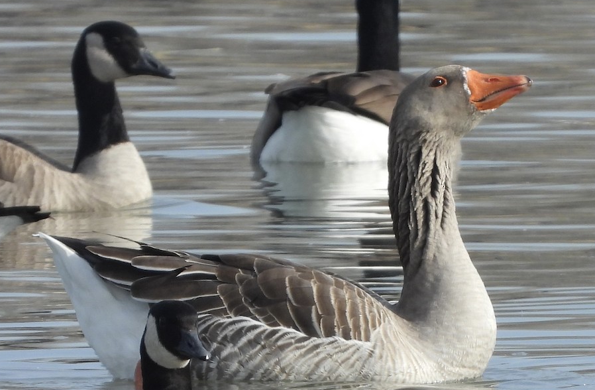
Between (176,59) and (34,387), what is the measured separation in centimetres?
2342

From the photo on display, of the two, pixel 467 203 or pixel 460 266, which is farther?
pixel 467 203

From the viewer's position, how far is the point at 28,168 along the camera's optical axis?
27.8m

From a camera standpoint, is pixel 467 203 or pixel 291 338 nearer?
pixel 291 338

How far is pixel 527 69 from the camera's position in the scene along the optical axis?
128 ft

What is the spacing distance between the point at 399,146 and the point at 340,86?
43.3 feet

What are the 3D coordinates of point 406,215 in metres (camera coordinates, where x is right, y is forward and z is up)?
(0.57, 19.04, -0.11)

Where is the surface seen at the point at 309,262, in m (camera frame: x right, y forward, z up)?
(0.08, 23.25, -0.43)

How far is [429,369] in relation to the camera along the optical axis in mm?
17965

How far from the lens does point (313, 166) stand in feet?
108

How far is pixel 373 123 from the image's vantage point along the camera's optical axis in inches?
1282

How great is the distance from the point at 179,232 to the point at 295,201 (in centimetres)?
320

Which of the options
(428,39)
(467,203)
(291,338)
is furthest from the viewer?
(428,39)

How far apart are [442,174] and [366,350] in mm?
1662

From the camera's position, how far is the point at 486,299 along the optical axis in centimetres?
1824

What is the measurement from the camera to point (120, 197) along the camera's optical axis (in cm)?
2842

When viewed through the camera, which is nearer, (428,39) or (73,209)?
(73,209)

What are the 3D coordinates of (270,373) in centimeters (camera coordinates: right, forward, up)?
(-14, 1791, -88)

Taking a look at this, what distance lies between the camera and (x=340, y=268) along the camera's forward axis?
22.8m

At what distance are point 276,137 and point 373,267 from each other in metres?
9.16

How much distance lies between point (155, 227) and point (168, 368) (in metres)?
13.2

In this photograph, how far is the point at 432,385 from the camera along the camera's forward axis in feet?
59.1

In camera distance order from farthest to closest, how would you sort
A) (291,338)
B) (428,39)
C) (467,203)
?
(428,39)
(467,203)
(291,338)
